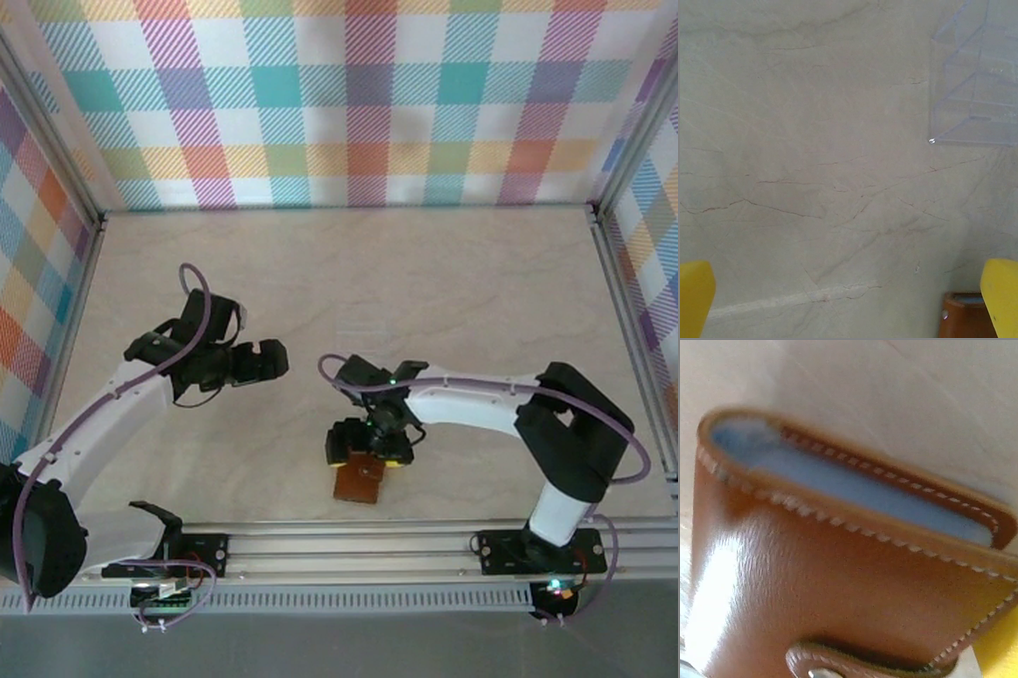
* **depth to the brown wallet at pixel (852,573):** 69 mm
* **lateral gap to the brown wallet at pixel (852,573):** right: 8 mm
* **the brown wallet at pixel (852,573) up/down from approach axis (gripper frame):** up: 23 mm
